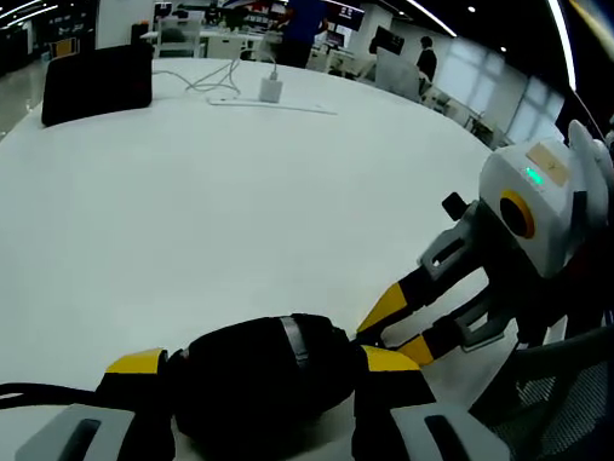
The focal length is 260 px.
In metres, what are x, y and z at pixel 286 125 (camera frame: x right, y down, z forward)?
(-0.033, -0.187, 0.431)

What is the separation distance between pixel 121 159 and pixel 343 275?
0.286m

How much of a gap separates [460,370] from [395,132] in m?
0.584

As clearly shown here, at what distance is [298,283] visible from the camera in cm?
20.7

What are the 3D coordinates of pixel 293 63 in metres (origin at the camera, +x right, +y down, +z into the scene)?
(-0.090, -1.765, 2.322)

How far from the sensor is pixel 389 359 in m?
0.093

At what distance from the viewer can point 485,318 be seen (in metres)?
0.241

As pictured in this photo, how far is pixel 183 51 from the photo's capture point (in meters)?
1.979

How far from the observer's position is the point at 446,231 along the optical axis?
0.576ft

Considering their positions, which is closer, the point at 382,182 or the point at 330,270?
the point at 330,270

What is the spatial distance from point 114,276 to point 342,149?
0.379 m

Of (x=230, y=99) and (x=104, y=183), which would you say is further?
(x=230, y=99)

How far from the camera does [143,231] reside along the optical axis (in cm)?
19.0

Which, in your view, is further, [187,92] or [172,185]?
[187,92]

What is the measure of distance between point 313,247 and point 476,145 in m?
1.306

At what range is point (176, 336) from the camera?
0.471ft

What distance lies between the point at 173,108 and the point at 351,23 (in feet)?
10.602

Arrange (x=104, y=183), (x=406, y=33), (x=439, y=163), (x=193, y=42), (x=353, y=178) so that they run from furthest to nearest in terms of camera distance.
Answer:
(x=406, y=33), (x=193, y=42), (x=439, y=163), (x=353, y=178), (x=104, y=183)

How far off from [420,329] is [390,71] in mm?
1653

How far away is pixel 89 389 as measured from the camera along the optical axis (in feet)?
0.304

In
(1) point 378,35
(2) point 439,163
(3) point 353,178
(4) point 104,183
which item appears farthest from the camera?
(1) point 378,35

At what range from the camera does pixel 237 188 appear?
268 mm

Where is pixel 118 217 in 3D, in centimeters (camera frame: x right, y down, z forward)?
(-17.1, -1.2, 19.0)
